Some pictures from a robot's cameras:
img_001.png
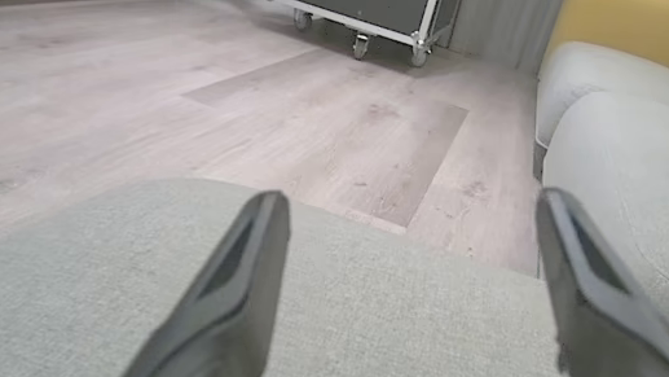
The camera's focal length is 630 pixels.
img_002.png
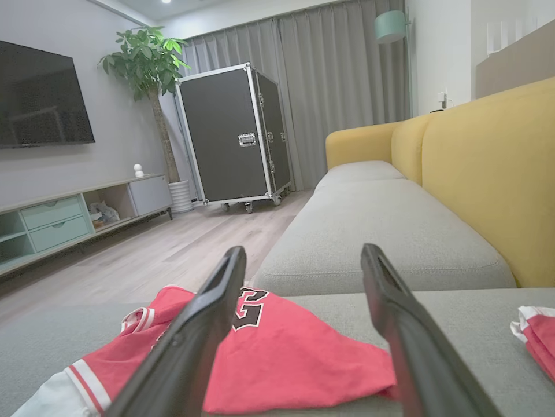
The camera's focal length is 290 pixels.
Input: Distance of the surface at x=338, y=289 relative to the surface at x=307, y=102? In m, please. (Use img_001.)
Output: 1.61
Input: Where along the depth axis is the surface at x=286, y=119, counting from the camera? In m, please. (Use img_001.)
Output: 1.78
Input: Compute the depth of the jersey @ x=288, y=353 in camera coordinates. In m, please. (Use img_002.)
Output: 0.28
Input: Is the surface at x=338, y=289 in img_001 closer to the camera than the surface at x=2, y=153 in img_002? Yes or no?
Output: yes
